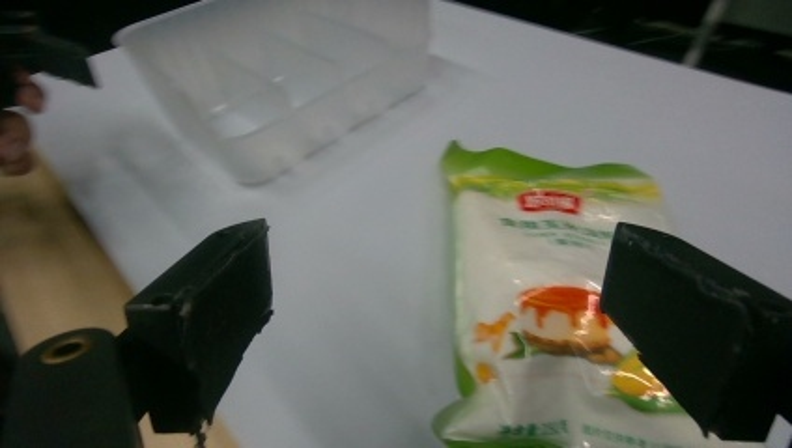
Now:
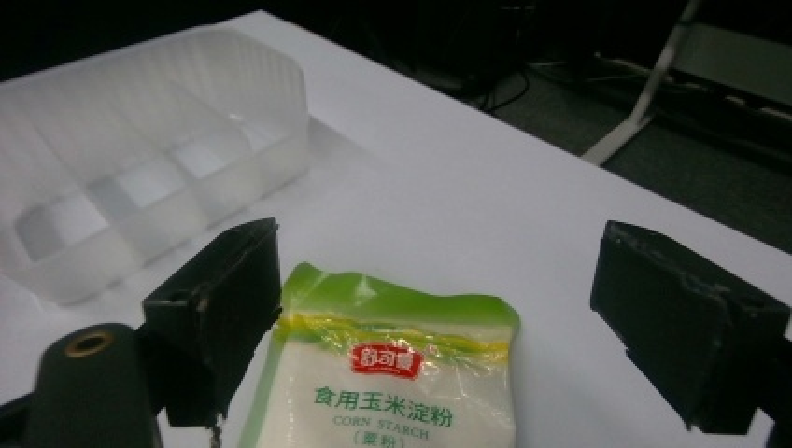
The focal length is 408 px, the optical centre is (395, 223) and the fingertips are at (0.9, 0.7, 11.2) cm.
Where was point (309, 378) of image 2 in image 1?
[490, 212]
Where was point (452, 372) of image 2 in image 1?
[611, 206]
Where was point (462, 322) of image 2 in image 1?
[607, 176]
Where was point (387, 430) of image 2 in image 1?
[572, 238]
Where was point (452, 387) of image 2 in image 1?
[613, 216]
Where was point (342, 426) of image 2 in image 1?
[533, 237]
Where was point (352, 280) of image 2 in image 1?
[499, 154]
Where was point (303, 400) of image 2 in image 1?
[493, 223]
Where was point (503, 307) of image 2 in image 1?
[635, 170]
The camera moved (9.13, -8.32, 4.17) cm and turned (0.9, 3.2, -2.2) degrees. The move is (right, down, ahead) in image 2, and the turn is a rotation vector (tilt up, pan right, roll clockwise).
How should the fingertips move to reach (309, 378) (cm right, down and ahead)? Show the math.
Match in image 1: (490, 212)
Lens distortion: small
Without the rotation = (490, 212) rotated by (-0.9, -3.2, 2.2) degrees = (466, 222)
Parallax in x = 466 − 309 = 157 px
Pixels from centre = 466 − 395 = 71 px
Depth = (focal length × move right − pixels from centre × move ahead) ÷ parallax = (408 × 9.13 − 71 × 4.17) ÷ 157 = (3725.04 − 296.07) ÷ 157 = 3428.97 ÷ 157 = 21.8 cm
Right of the camera = (x − centre x) × depth ÷ focal length = (309 − 395) × 21.8 ÷ 408 = -4.6 cm
Down from the camera = (y − centre y) × depth ÷ focal length = (378 − 223) × 21.8 ÷ 408 = 8.3 cm
Offset = (right, down, depth) − fingertips = (-4.6, 8.3, 21.8) − (0.9, 0.7, 11.2) = (-5.5, 7.6, 10.6) cm
If I closed now, would that point be between the fingertips? no
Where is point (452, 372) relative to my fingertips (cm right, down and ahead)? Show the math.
Match in image 1: (611, 206)
Lens distortion: small
Without the rotation = (611, 206) rotated by (-0.9, -3.2, 2.2) degrees = (583, 220)
Parallax in y = 220 − 372 = -152 px
Pixels from centre = 220 − 223 = -3 px
Depth = (focal length × move down − pixels from centre × move ahead) ÷ parallax = (408 × (-8.32) − (-3) × 4.17) ÷ (-152) = (-3394.56 − (-12.51)) ÷ (-152) = -3382.05 ÷ (-152) = 22.3 cm
Right of the camera = (x − centre x) × depth ÷ focal length = (452 − 395) × 22.3 ÷ 408 = 3.1 cm
Down from the camera = (y − centre y) × depth ÷ focal length = (372 − 223) × 22.3 ÷ 408 = 8.1 cm
Offset = (right, down, depth) − fingertips = (3.1, 8.1, 22.3) − (0.9, 0.7, 11.2) = (2.2, 7.4, 11.1) cm
If I closed now, would that point be between the fingertips? no
